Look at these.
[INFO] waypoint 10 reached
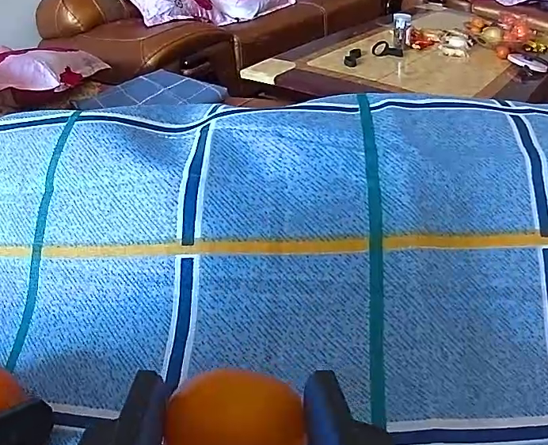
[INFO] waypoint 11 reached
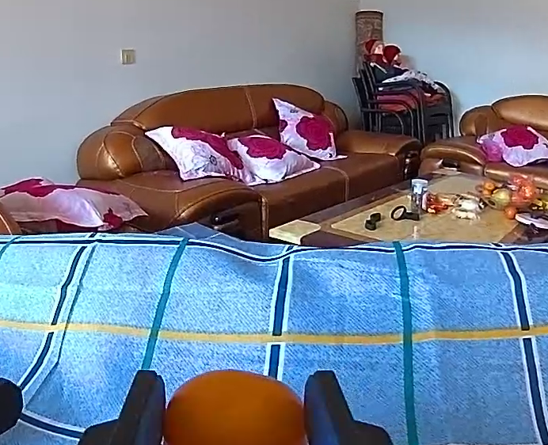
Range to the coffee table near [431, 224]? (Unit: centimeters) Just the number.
157.5
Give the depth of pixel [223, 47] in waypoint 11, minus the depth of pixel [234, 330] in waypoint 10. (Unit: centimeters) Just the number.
292.4
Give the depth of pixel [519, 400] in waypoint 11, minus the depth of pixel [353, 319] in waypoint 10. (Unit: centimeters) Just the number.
5.0
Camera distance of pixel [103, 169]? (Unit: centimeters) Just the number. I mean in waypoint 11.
232.2
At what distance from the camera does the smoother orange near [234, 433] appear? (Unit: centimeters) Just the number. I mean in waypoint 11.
10.5
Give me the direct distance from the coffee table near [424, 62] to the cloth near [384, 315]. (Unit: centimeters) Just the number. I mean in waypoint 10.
138.7
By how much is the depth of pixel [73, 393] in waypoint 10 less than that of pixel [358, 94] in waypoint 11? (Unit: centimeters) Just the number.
395.5
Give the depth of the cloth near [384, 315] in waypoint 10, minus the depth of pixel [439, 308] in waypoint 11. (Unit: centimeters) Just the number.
-9.7
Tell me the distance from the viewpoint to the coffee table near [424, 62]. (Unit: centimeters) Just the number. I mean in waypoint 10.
139.6
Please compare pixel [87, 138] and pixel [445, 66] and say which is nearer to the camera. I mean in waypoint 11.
pixel [87, 138]
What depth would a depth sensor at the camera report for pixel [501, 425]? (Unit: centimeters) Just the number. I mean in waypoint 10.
15.2
